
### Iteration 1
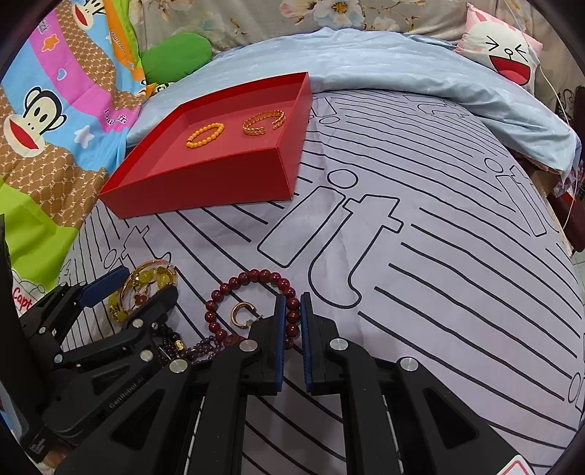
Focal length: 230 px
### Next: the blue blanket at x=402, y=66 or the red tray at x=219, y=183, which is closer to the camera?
the red tray


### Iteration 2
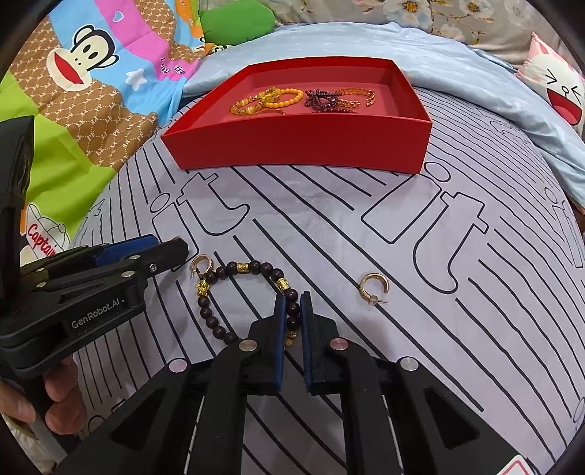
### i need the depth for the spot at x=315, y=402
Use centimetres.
~9.7 centimetres

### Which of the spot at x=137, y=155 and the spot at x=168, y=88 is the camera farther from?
the spot at x=168, y=88

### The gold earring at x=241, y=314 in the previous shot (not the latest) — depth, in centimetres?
~13.7 centimetres

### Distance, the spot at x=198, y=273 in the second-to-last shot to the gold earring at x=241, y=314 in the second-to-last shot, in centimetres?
~5.2 centimetres

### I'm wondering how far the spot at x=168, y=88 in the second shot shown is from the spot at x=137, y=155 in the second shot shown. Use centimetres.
~22.5 centimetres

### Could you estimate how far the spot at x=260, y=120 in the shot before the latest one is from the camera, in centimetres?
~28.2 centimetres

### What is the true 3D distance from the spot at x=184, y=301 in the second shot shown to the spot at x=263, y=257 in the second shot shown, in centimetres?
~6.4 centimetres

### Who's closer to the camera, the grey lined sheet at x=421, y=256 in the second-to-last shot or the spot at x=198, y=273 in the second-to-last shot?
the grey lined sheet at x=421, y=256 in the second-to-last shot

